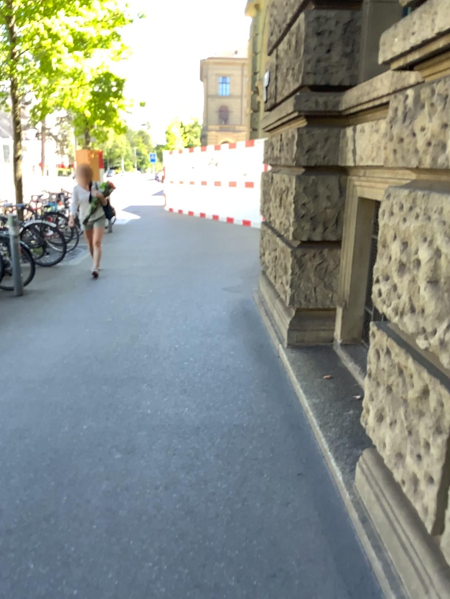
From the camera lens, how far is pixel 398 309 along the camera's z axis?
5.30 ft

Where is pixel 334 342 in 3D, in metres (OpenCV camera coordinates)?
(0.79, 0.31, 3.61)

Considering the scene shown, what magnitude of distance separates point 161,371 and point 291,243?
51.5 inches

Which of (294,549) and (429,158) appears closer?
(429,158)

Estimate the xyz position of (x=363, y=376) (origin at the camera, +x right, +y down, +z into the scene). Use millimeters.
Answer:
(878, 488, 3176)

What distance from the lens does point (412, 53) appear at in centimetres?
148

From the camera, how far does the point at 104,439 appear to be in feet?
8.76

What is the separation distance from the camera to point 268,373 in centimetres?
349

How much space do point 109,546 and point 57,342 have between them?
2.55 metres

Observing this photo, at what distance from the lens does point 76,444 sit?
263cm

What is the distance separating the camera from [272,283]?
4.62 m

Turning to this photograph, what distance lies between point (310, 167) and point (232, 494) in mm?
2209

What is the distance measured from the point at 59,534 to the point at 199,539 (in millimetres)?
560

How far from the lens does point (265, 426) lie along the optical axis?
9.15 feet

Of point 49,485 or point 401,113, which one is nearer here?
point 401,113

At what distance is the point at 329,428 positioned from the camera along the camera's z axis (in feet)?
8.56

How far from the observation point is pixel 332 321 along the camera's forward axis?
3.74 metres

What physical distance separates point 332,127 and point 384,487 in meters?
2.35

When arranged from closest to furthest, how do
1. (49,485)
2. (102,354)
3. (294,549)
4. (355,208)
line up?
(294,549), (49,485), (355,208), (102,354)

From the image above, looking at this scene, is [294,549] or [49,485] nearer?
[294,549]

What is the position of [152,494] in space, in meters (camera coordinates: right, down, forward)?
(-0.32, 0.87, 2.22)

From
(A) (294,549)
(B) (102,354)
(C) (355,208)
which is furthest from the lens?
(B) (102,354)

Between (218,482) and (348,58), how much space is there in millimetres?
2726
